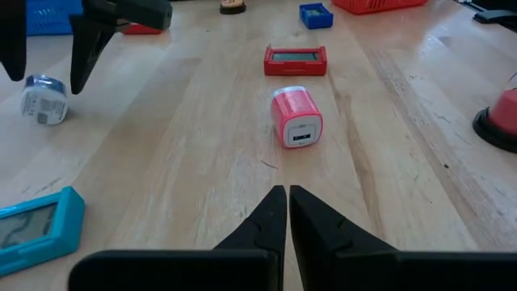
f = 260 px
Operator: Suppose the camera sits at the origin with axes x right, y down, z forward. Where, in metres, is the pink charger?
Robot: (0.022, -0.023, 0.168)
